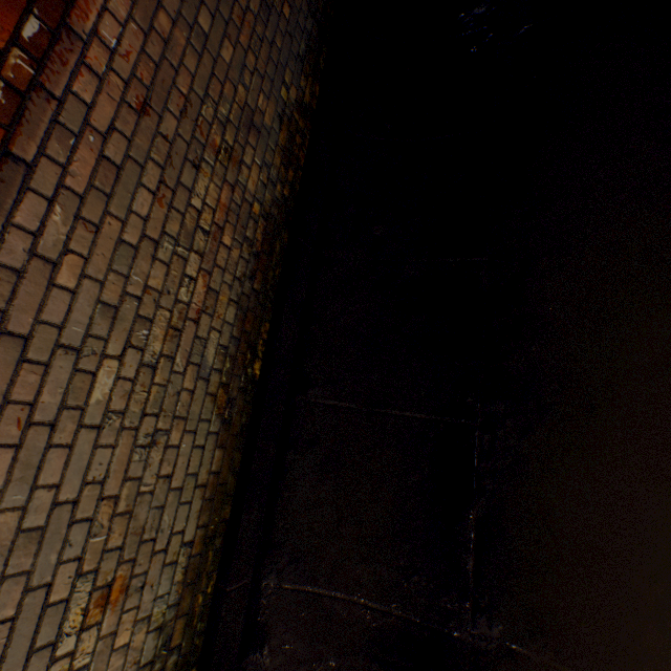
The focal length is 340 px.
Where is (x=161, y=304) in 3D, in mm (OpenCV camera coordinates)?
(-922, -164, 1782)

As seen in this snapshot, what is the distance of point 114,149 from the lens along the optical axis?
1.54m

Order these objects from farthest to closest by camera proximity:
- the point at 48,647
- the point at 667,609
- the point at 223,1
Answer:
the point at 223,1, the point at 667,609, the point at 48,647

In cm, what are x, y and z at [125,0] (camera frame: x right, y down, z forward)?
(-98, -156, 157)

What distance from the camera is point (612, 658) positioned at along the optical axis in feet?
5.90

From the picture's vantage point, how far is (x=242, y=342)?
233 cm

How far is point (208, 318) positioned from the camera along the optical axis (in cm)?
206

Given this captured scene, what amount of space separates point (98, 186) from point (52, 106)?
30 centimetres

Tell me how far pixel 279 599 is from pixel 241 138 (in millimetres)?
3117

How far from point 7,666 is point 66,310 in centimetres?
135

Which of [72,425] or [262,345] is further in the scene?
[262,345]

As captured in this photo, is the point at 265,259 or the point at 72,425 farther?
the point at 265,259

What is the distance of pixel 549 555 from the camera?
203cm

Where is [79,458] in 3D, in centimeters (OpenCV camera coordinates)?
(-111, 53, 145)

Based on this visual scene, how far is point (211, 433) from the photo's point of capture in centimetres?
211

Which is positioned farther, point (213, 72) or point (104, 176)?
point (213, 72)

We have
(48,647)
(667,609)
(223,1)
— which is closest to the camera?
(48,647)

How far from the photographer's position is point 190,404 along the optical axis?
6.43ft

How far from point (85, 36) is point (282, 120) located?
1.47 meters

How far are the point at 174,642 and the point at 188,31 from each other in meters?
3.44

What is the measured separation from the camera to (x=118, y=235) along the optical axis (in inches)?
61.9

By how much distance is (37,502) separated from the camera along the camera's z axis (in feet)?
4.34

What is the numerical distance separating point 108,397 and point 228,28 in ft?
7.71
